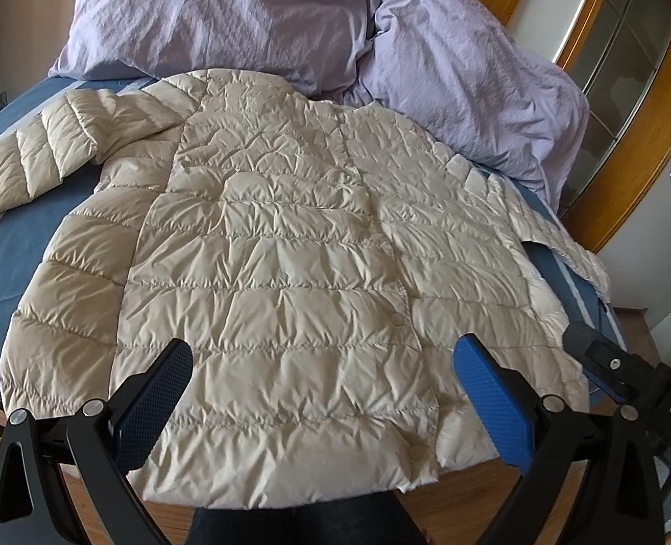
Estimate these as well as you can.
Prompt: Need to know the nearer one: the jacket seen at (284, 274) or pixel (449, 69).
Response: The jacket seen at (284, 274).

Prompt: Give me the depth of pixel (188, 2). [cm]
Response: Approx. 31.1 centimetres.

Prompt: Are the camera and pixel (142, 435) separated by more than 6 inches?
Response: No.

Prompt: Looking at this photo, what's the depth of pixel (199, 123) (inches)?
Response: Approx. 12.3 inches.

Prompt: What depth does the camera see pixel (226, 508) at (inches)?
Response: Approx. 5.1 inches.

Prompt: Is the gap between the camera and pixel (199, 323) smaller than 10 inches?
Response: Yes.

